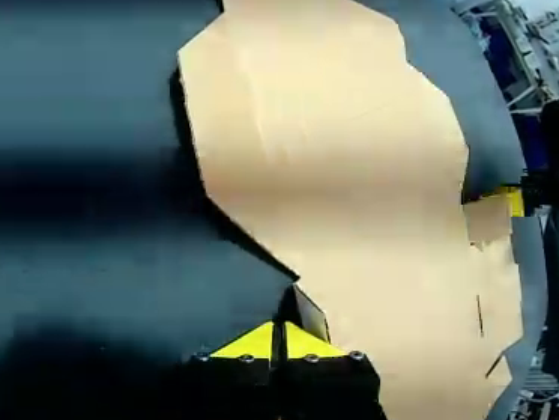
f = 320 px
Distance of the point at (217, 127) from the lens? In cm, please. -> 12.6 cm from the camera.
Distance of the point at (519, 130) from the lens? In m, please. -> About 3.201 m from the camera.
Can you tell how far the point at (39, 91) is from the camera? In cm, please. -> I'd estimate 8.9 cm.
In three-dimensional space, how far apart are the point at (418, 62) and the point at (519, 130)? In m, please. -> That's roughly 4.285 m.
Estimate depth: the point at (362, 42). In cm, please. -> I'd say 21.2 cm.
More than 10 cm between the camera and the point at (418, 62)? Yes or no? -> Yes
